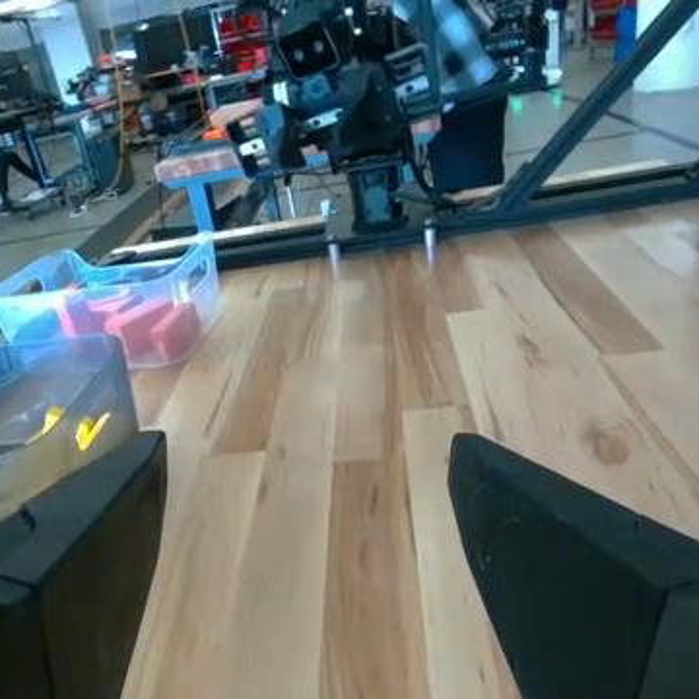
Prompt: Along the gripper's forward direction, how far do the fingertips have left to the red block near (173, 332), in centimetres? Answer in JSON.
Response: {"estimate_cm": 42.4}

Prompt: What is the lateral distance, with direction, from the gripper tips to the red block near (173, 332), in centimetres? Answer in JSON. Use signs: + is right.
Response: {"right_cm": -8.9}

